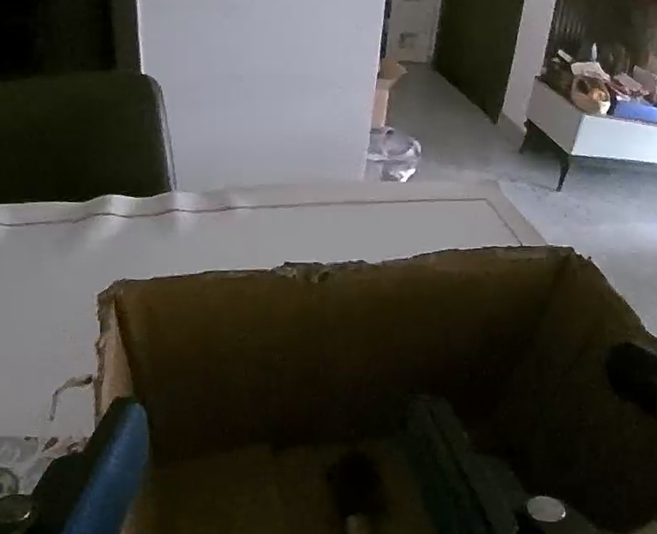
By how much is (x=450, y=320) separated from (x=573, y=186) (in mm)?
2282

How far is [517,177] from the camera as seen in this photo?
7.309ft

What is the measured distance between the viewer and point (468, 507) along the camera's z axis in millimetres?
82

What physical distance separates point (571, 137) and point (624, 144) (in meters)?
0.296

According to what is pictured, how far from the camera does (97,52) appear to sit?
117.4 cm

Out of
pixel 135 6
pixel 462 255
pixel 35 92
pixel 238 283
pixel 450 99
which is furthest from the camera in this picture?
pixel 450 99

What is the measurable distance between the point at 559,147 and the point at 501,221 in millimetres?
1832

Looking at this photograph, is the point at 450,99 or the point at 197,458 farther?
the point at 450,99

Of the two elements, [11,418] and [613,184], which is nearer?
[11,418]

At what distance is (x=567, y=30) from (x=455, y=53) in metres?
1.003

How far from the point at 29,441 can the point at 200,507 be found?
129 millimetres

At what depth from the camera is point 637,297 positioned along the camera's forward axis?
65.97 inches

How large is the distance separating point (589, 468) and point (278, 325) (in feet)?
0.589

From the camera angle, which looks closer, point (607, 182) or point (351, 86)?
point (351, 86)

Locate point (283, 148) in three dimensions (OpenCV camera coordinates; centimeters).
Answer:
(-11.5, -31.3, 137.0)

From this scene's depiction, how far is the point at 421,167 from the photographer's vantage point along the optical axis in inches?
86.39

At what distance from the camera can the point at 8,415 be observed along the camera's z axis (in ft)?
0.997

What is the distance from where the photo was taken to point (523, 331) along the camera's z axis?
0.929 ft

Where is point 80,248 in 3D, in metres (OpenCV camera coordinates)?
(-0.229, -0.018, 0.452)

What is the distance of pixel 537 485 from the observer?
276 millimetres

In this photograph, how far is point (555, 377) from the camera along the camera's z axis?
27.2 cm

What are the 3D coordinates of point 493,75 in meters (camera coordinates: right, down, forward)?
(0.915, -1.036, 2.641)

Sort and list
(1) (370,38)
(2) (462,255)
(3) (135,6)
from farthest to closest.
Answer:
1. (1) (370,38)
2. (3) (135,6)
3. (2) (462,255)
